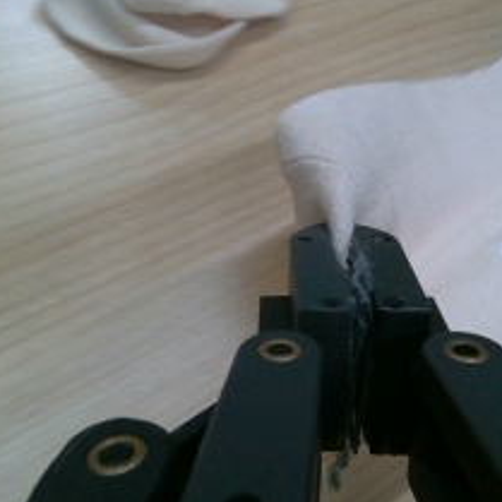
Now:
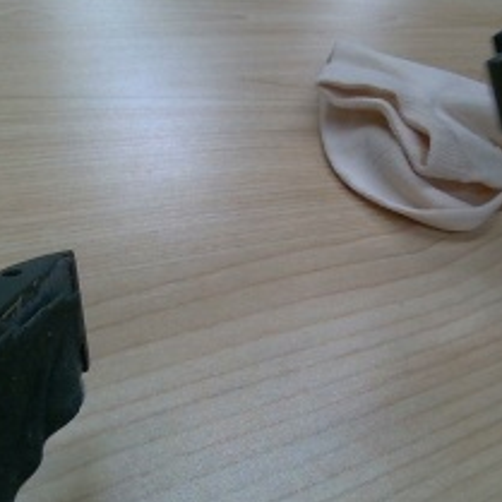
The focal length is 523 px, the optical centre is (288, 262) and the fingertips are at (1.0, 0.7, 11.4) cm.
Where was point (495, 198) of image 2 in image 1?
[226, 28]
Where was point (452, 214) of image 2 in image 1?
[168, 50]
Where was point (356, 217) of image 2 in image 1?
[72, 67]
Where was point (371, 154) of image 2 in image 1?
out of view
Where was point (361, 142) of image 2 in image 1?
out of view
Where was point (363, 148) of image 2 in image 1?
out of view
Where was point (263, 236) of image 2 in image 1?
out of view
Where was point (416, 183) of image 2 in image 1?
[130, 20]
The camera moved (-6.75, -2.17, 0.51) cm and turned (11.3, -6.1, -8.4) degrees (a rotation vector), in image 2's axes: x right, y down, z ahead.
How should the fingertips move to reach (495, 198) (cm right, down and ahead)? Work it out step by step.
Same point in image 1: (226, 28)
Lens distortion: small
Without the rotation = (226, 28) rotated by (-11.3, 6.1, 8.4) degrees = (309, 141)
Disparity in x = 309 - 495 = -186 px
Pixels from centre = 309 - 288 = 21 px
Depth = (focal length * move right - pixels from centre * move ahead) / disparity = (523 * (-6.75) - 21 * 0.51) / (-186) = (-3530.25 - 10.71) / (-186) = -3540.96 / (-186) = 19.0 cm
Right of the camera = (x - centre x) * depth / focal length = (495 - 288) * 19.0 / 523 = 7.5 cm
Down from the camera = (y - centre y) * depth / focal length = (198 - 262) * 19.0 / 523 = -2.3 cm
From the fingertips = (right, down, depth) - fingertips = (7.5, -2.3, 19.0) - (1.0, 0.7, 11.4) = (6.5, -3.0, 7.6) cm
Would the fingertips close on that exact spot? no
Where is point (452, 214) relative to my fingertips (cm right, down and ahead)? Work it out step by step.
Same point in image 1: (168, 50)
Lens distortion: small
Without the rotation = (168, 50) rotated by (-11.3, 6.1, 8.4) degrees = (253, 155)
Disparity in x = 253 - 452 = -199 px
Pixels from centre = 253 - 288 = -35 px
Depth = (focal length * move right - pixels from centre * move ahead) / disparity = (523 * (-6.75) - (-35) * 0.51) / (-199) = (-3530.25 - (-17.85)) / (-199) = -3512.4 / (-199) = 17.7 cm
Right of the camera = (x - centre x) * depth / focal length = (452 - 288) * 17.7 / 523 = 5.6 cm
Down from the camera = (y - centre y) * depth / focal length = (214 - 262) * 17.7 / 523 = -1.6 cm
From the fingertips = (right, down, depth) - fingertips = (5.6, -1.6, 17.7) - (1.0, 0.7, 11.4) = (4.6, -2.3, 6.3) cm
Would the fingertips close on that exact spot? no
